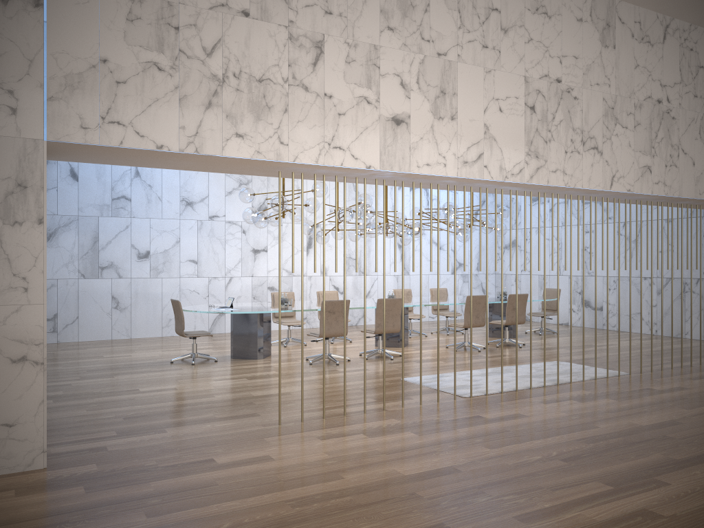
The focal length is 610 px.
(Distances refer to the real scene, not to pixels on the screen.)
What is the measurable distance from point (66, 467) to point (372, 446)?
2414mm

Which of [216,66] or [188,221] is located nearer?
[216,66]

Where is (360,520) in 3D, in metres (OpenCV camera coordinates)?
(0.05, 1.56, 3.71)

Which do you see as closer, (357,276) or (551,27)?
(551,27)

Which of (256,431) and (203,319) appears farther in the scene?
(203,319)

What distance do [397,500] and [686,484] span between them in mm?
2086

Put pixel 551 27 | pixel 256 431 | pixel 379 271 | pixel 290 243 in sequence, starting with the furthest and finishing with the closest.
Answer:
pixel 379 271, pixel 290 243, pixel 551 27, pixel 256 431

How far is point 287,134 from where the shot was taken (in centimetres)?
563

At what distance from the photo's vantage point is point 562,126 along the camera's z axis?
743 centimetres

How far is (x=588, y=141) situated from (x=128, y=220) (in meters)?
9.04

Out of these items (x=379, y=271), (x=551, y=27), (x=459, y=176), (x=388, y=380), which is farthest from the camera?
(x=379, y=271)

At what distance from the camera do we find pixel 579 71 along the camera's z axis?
24.9ft

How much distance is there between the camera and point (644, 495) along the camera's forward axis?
4105 mm

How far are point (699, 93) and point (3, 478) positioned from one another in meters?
9.66

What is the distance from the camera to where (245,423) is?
19.5 feet

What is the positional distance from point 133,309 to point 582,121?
30.6 ft

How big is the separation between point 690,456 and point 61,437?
537 cm

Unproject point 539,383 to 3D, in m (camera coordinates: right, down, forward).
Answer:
(2.39, 1.53, 7.77)

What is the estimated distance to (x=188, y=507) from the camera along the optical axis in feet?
12.8

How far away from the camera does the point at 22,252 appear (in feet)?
15.0

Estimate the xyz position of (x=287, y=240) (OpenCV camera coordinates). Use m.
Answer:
(-1.53, -0.54, 14.31)

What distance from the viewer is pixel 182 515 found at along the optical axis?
377 cm

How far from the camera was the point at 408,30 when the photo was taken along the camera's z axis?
6302mm
